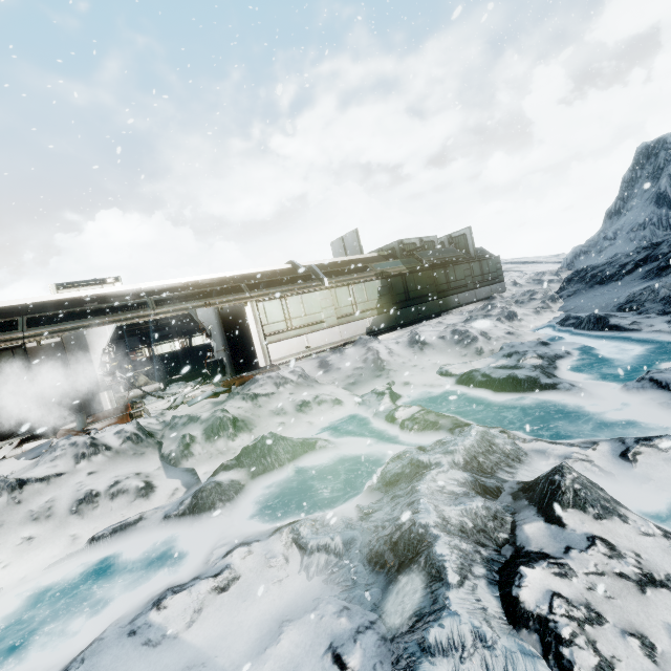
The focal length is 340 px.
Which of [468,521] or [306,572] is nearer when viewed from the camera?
[468,521]

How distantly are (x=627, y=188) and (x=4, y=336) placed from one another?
1816 inches

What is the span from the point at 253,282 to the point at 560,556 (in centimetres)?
1374

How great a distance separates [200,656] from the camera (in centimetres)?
304

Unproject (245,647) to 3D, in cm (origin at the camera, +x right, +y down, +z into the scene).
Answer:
(-81, 282, 303)

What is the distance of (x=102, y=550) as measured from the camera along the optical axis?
17.1 ft

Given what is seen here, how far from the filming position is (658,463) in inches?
162

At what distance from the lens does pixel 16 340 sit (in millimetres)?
9883

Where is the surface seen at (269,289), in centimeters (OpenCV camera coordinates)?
(-284, -198, 1455)

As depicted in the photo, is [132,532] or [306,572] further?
[132,532]

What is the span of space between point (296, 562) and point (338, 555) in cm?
53

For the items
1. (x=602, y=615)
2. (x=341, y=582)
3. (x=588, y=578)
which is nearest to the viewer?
(x=602, y=615)

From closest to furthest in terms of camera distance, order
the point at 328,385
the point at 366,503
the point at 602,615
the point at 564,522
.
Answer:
the point at 602,615, the point at 564,522, the point at 366,503, the point at 328,385

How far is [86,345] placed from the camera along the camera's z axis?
10.2 m

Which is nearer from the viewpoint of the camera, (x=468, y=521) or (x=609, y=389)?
(x=468, y=521)

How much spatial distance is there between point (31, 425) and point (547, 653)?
41.3 feet

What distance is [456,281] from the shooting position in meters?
20.5

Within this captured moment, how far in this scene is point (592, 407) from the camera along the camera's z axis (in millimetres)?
6277

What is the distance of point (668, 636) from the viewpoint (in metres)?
2.21

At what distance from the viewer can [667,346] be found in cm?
877

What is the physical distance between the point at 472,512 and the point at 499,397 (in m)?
4.82

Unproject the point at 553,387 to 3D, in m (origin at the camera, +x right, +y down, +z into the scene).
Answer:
(4.68, 1.12, 7.22)

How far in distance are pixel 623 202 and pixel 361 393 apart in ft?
124
